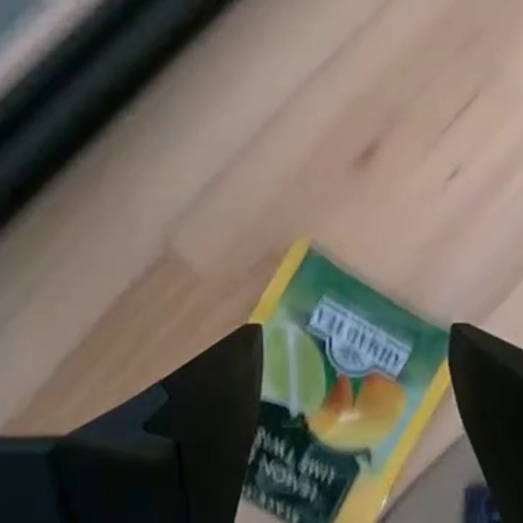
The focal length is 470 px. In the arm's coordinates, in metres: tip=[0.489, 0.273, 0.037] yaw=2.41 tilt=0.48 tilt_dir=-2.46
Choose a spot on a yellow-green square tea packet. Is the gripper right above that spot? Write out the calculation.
Yellow-green square tea packet: at (337, 391)
Where the gripper would land: (339, 341)
Error right in the image ≈ -0.001 m
Error up in the image ≈ -0.016 m
Image right, in the arm's axes = (cos(yaw), sin(yaw)) = (cos(2.41), sin(2.41)) = (-0.744, 0.668)
Image up, in the arm's axes = (-sin(yaw), cos(yaw)) = (-0.668, -0.744)
Move = error right × image right + error up × image up = -0.001 × (-0.744, 0.668) + (-0.016) × (-0.668, -0.744) = (0.011, 0.011) m
Target = tip + move = (0.489, 0.273) + (0.011, 0.011) = (0.500, 0.284) m
Distance to move = √(0.011² + 0.011²) = 0.016 m
Lined up (within 0.02 m)? 0.016 < 0.02, so yes
